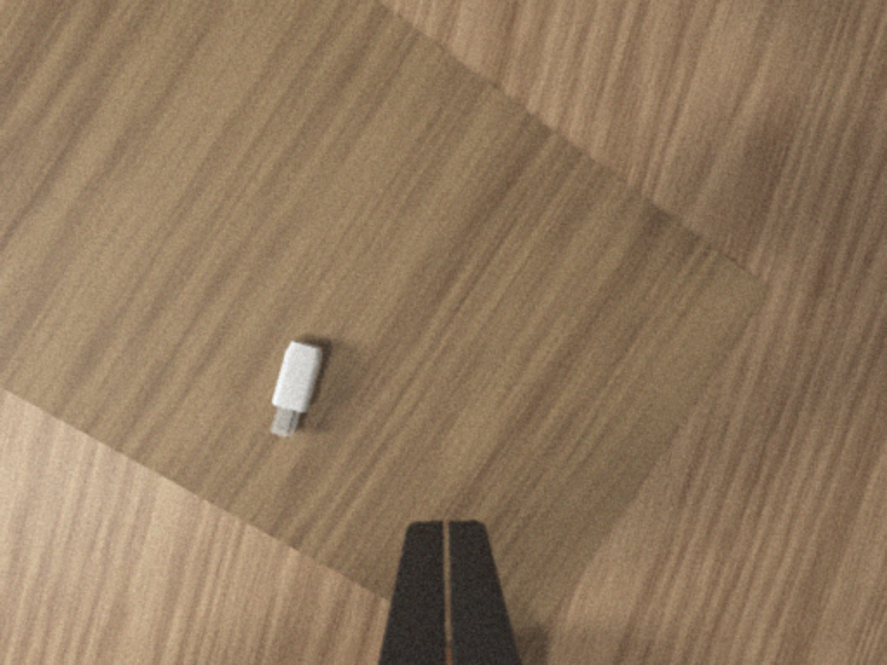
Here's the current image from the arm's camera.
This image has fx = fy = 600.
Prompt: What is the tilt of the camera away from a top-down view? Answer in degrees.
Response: 9 degrees.

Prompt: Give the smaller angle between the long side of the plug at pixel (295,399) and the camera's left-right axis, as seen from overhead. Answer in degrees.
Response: 73 degrees.

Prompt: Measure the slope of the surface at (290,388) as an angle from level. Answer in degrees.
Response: 2 degrees.

